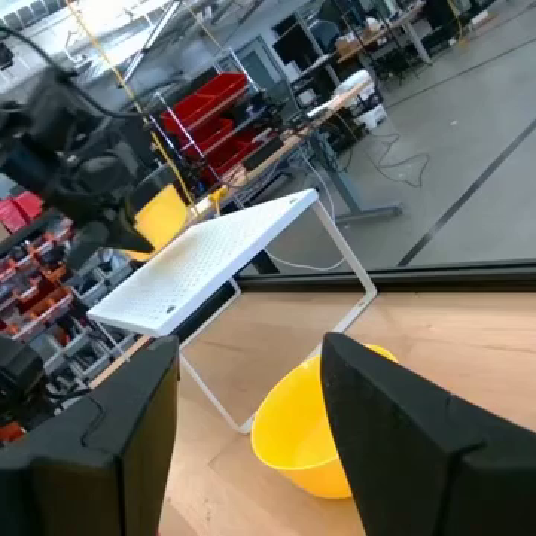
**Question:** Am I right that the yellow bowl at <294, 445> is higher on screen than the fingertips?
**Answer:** No.

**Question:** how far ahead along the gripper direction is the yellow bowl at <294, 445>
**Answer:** I'd say 20.9 centimetres.

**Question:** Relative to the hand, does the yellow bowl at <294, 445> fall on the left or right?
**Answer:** Right.

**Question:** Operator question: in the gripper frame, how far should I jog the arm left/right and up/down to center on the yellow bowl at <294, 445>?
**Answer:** Move 6.3 centimetres right and 20.4 centimetres down.

